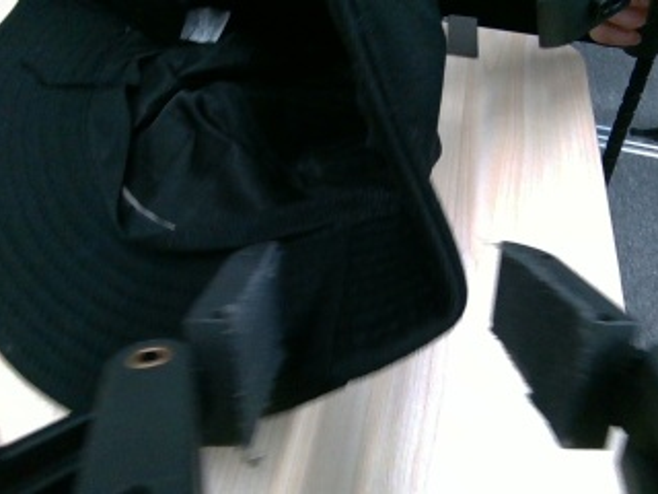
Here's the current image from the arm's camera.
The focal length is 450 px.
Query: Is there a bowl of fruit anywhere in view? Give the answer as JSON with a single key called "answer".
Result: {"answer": "no"}
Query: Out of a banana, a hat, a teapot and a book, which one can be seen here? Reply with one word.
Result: Hat
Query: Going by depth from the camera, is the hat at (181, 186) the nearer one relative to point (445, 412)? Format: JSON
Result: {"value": false}
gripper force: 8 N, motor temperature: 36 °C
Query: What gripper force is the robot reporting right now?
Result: The gripper force is 8 N.
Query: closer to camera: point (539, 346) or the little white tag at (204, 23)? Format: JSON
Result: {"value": "point (539, 346)"}
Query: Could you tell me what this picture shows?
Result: A black cloth hat with a stitched brim lies on a pale wooden table, with the dark jaws of a gripper reaching in from the bottom of the view.
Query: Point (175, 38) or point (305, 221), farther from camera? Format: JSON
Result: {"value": "point (175, 38)"}
